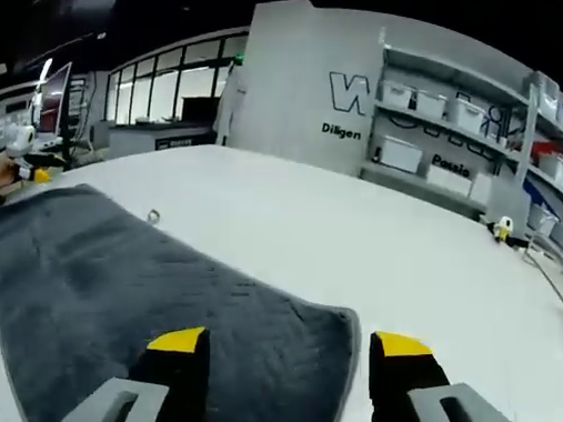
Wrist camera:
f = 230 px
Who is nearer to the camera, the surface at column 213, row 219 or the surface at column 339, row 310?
In the comparison between the surface at column 213, row 219 and the surface at column 339, row 310, the closer to the camera is the surface at column 339, row 310.
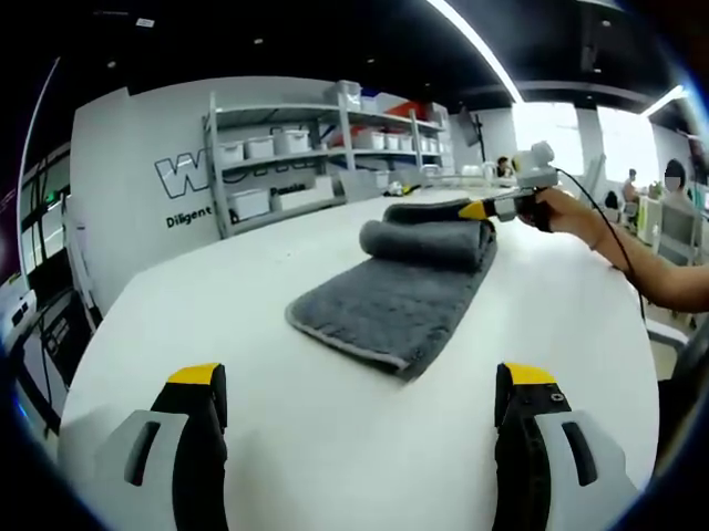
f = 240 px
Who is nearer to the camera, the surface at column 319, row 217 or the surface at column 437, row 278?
In the comparison between the surface at column 319, row 217 and the surface at column 437, row 278, the closer to the camera is the surface at column 437, row 278.
